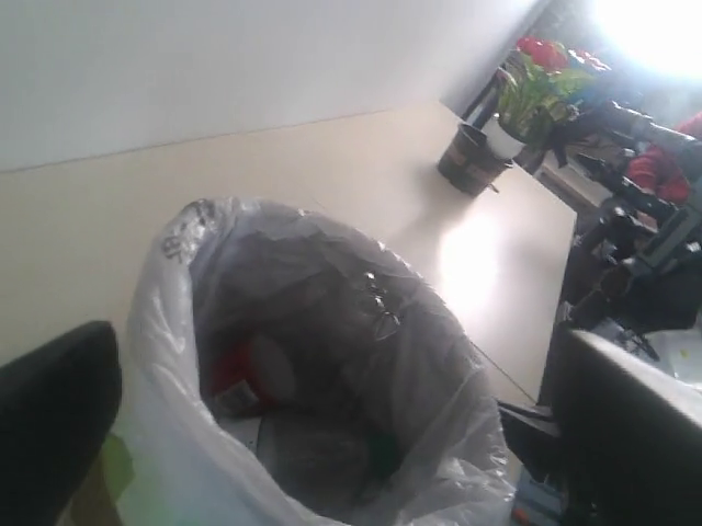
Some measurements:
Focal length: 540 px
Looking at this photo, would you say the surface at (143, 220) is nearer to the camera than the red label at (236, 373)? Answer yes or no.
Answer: no
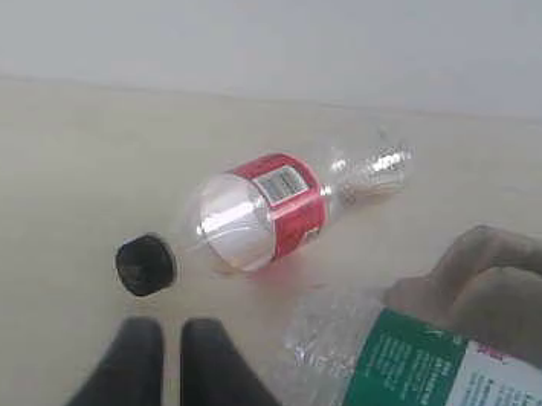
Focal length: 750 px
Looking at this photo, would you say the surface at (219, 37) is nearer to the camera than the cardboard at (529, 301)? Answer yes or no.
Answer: no
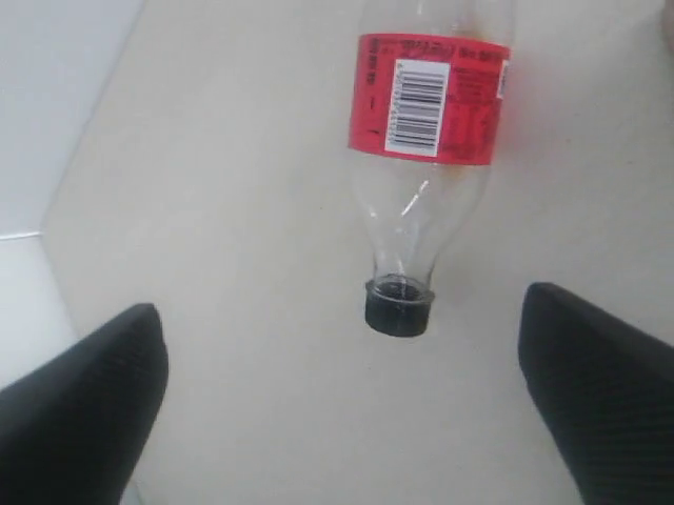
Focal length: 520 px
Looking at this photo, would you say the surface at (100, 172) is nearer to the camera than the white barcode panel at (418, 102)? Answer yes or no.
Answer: no
